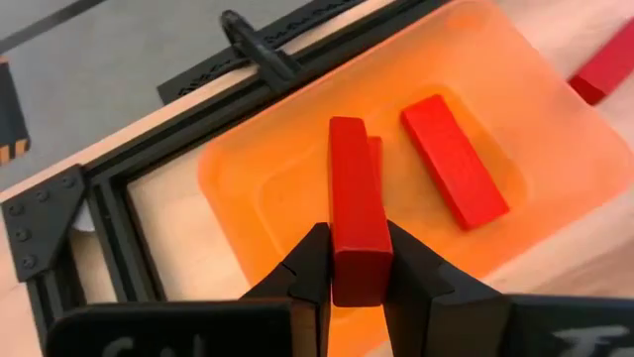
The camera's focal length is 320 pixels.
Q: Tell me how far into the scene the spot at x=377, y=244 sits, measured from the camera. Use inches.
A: 3.1 in
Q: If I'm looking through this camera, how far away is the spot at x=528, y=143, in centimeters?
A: 21.9 cm
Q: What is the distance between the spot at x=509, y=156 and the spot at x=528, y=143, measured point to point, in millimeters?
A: 16 mm
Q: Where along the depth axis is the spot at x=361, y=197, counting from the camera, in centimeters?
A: 9.3 cm
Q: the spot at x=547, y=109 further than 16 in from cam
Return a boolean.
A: false
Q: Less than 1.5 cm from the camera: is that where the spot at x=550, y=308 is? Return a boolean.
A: false
